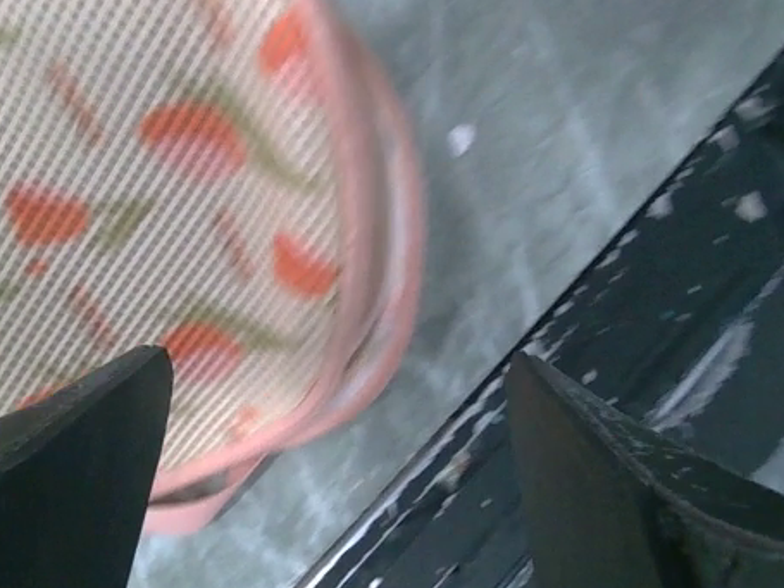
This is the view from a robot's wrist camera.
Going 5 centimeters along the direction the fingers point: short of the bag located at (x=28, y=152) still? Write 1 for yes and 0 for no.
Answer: 1
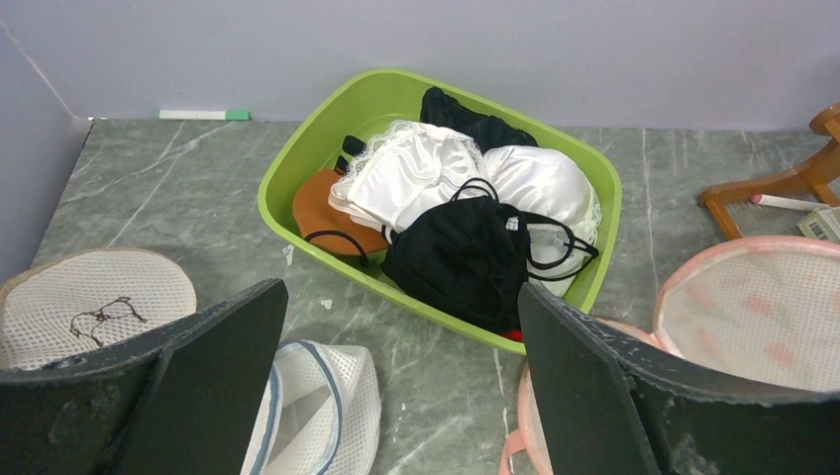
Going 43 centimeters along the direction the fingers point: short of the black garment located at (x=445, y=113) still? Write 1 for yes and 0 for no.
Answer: 0
